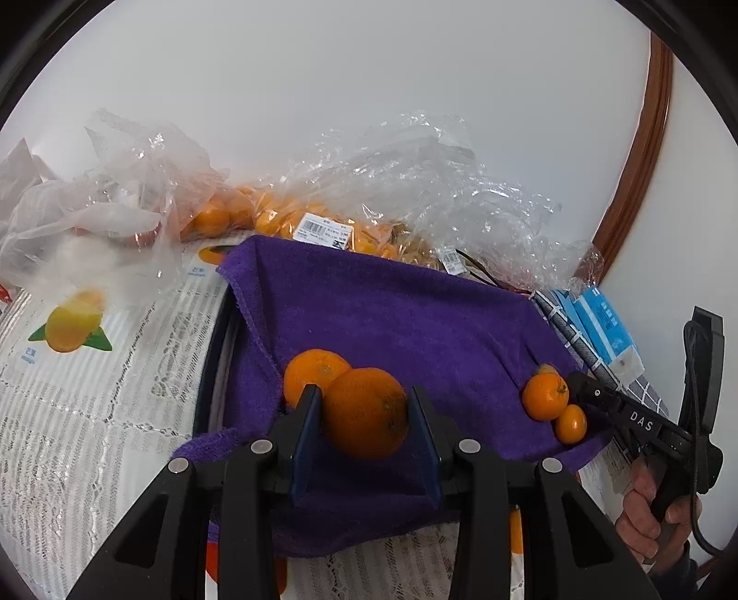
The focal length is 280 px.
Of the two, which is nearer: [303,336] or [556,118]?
[303,336]

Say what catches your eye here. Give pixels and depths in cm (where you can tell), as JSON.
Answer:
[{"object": "lace tablecloth", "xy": [92, 393]}, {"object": "purple towel", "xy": [392, 319], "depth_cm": 24.9}]

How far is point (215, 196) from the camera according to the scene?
0.853 feet

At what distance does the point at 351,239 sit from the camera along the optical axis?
0.959 ft

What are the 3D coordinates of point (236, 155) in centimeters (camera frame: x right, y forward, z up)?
(-16.7, 29.7, 21.5)

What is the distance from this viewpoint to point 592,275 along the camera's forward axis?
470mm

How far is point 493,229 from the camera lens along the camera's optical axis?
0.40 meters

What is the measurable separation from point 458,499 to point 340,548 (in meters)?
0.07

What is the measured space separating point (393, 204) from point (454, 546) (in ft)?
1.16

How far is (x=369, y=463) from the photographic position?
0.14m

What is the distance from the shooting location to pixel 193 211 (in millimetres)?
216

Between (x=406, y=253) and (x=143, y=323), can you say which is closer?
(x=143, y=323)

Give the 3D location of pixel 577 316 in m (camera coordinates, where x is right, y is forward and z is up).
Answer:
(0.335, 0.355, 0.006)

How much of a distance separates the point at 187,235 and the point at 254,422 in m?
0.22

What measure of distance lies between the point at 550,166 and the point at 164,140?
565 mm

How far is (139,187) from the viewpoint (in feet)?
0.42

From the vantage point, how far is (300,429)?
87 mm

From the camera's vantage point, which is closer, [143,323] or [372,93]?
[143,323]
